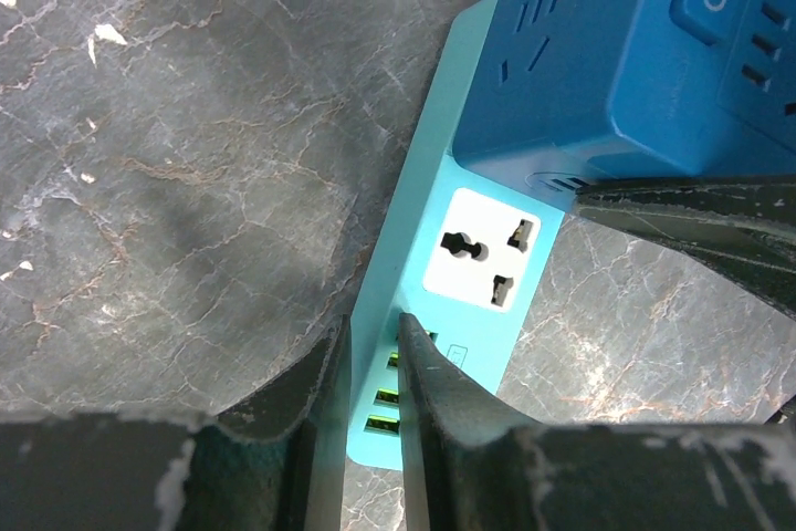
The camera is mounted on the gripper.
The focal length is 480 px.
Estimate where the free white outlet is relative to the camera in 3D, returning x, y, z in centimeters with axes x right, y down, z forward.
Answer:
(3.3, -0.7, 15.1)
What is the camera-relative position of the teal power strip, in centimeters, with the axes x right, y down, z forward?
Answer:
(3.1, 2.1, 15.6)
